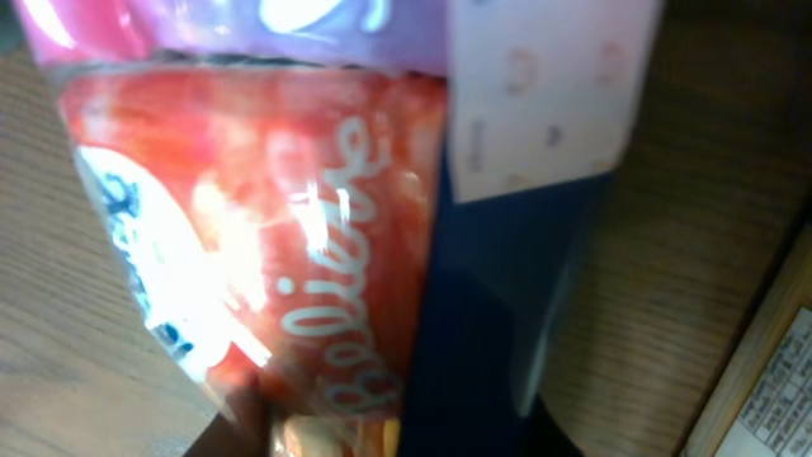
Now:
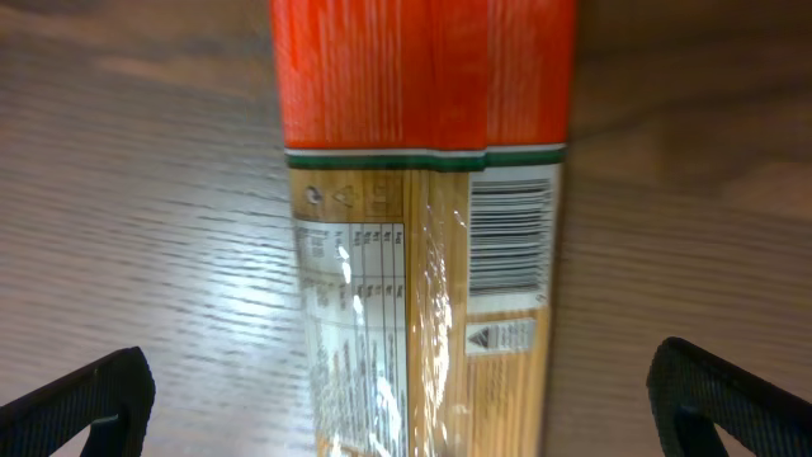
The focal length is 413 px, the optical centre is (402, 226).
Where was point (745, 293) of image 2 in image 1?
out of view
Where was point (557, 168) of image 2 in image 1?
out of view
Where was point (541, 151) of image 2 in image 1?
out of view
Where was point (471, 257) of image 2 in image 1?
out of view
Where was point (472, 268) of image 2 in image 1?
out of view
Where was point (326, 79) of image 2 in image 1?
out of view
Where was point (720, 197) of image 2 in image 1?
out of view
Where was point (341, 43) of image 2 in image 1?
out of view
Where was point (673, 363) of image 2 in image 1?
on the gripper
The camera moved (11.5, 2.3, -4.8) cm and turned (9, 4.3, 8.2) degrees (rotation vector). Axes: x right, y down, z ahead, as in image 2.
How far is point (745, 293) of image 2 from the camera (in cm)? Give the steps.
Match in image 1: out of view, so can't triangulate
Estimated depth ≈ 14.6 cm
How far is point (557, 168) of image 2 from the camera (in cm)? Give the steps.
Match in image 1: out of view, so can't triangulate
Estimated depth ≈ 11.9 cm
